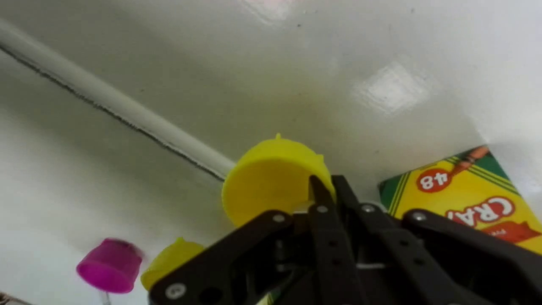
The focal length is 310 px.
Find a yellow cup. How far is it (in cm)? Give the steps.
Location: (271, 148)
Edges: (221, 192), (324, 161)
Size in the image = sqrt((324 - 221)^2 + (192 - 161)^2) = 108 px
Actual size ≈ 5.9 cm
Distance = focal length * actual size / size in the image = 310 * 5.9 / 108 = 16.9 cm
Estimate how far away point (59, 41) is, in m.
0.20
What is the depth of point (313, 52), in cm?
17.6
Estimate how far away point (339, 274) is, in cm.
8.3
